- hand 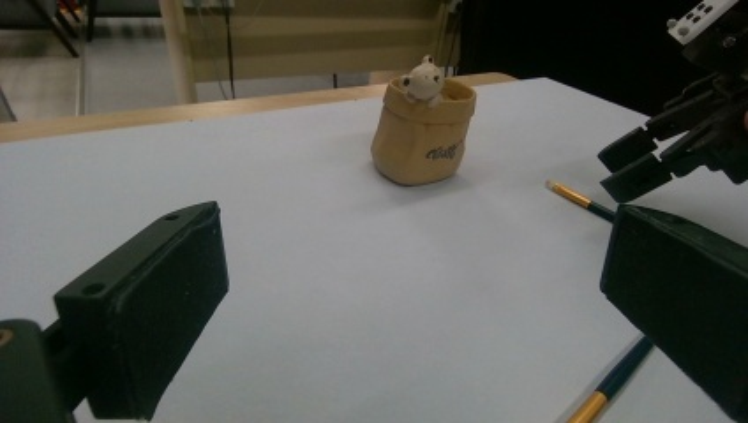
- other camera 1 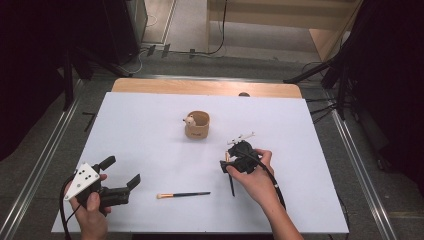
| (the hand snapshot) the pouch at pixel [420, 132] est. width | 0.076 m. |
